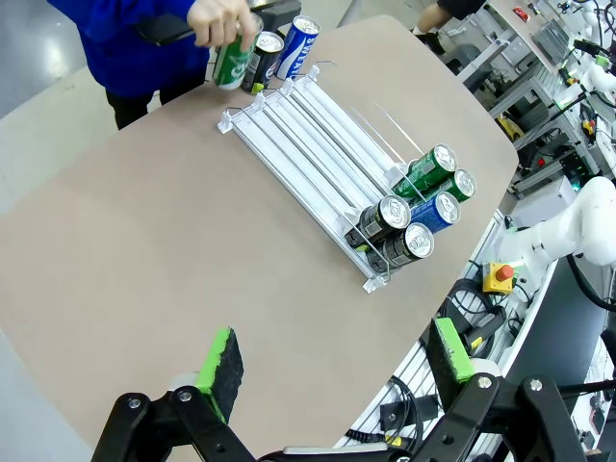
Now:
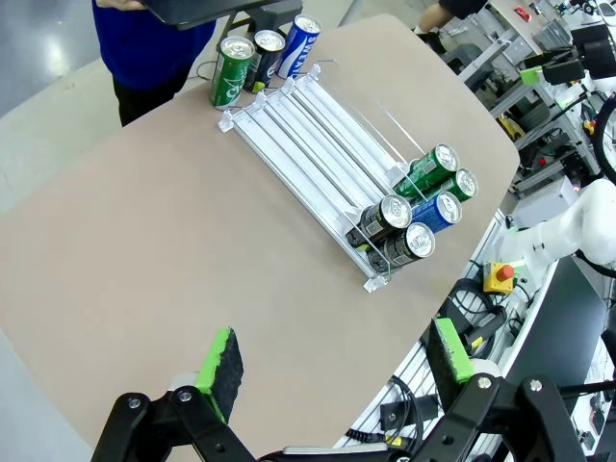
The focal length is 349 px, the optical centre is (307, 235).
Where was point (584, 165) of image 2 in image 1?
[583, 164]
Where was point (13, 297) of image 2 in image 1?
[14, 299]
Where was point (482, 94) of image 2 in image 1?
[481, 95]
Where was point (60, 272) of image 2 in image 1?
[60, 274]
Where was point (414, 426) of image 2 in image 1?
[414, 426]
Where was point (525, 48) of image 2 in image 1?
[523, 48]
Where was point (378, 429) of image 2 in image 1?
[378, 430]
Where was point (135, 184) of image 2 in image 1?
[134, 185]
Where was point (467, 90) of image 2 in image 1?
[465, 91]
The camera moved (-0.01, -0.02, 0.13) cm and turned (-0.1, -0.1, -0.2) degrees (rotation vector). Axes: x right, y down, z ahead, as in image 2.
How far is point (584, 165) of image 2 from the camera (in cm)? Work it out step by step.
Match in image 1: (583, 164)
Lens distortion: too large to triangulate
Depth ≈ 184.1 cm
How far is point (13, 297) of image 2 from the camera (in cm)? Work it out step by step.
Match in image 1: (14, 299)
Lens distortion: too large to triangulate
Depth ≈ 36.3 cm
